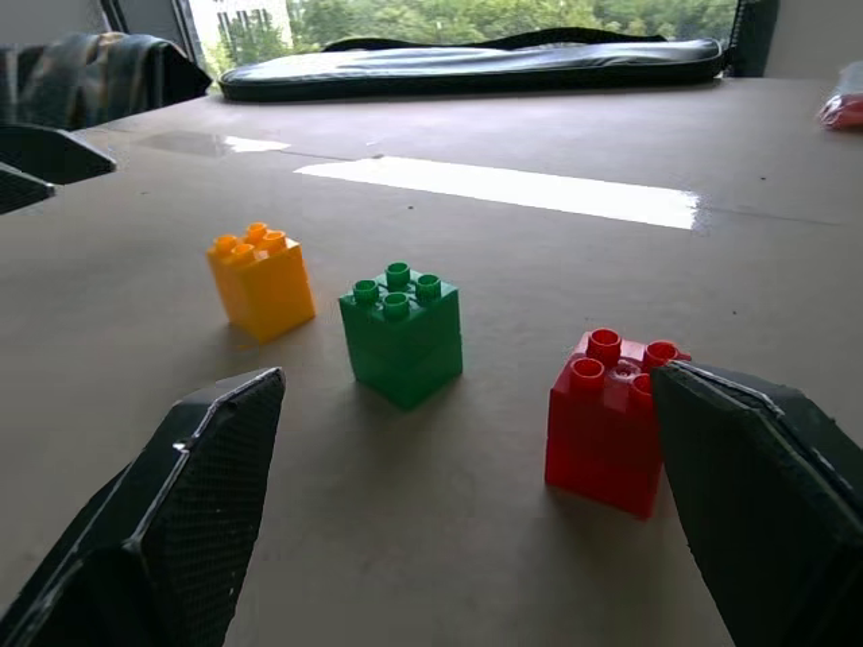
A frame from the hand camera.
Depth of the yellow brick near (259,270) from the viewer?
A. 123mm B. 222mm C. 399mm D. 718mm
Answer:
B
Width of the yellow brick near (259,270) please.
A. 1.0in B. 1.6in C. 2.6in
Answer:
B
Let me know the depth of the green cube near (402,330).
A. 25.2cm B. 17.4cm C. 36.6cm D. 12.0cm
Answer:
B
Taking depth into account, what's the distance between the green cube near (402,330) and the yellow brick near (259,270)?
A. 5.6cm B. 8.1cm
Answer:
B
